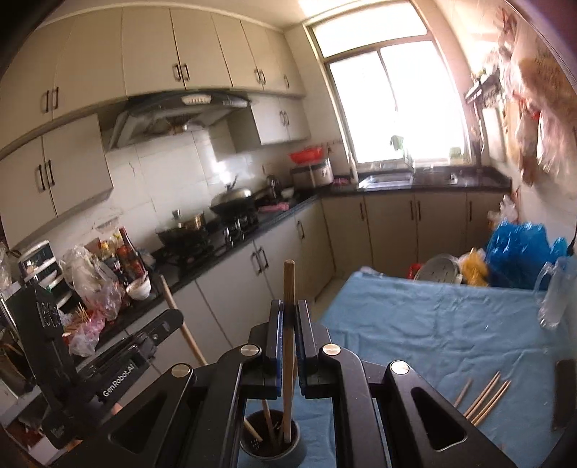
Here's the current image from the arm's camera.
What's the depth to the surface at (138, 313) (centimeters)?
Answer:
70.8 cm.
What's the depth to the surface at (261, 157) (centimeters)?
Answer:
192.1 cm.
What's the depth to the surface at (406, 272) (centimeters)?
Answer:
150.4 cm.
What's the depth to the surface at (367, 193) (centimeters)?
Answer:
143.2 cm.
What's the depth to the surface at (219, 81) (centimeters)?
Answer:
106.8 cm.
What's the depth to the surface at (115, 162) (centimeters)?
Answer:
97.2 cm.
